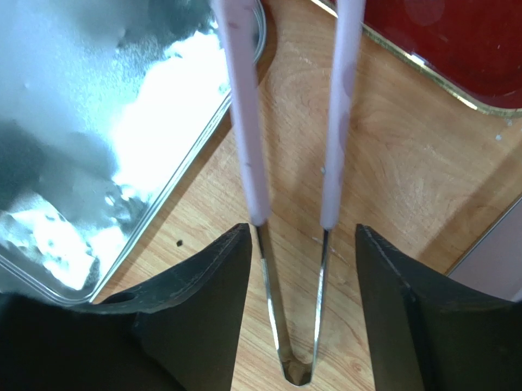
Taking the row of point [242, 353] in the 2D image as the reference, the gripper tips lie above it.
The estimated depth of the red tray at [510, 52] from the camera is 0.141 m.
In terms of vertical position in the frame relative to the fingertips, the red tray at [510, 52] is further up.
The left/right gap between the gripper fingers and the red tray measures 0.085 m right.
